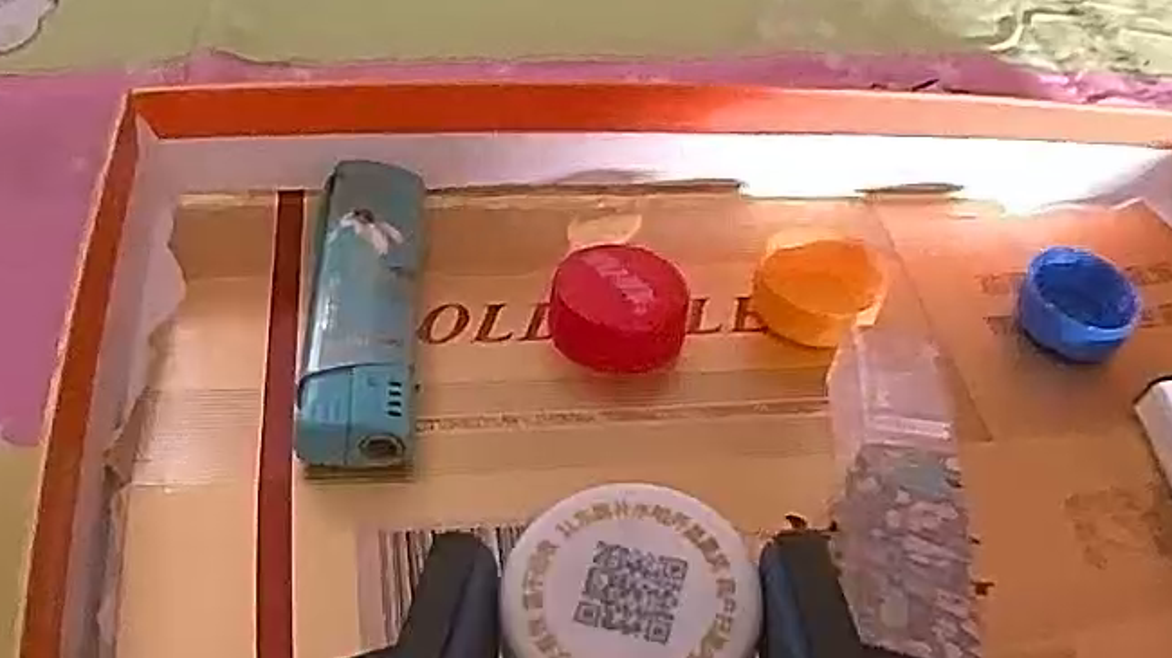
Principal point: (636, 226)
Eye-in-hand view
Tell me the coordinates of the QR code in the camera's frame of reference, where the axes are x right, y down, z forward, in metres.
[0.000, 0.036, 0.116]
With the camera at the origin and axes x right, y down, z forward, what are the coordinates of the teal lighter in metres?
[-0.053, 0.012, 0.212]
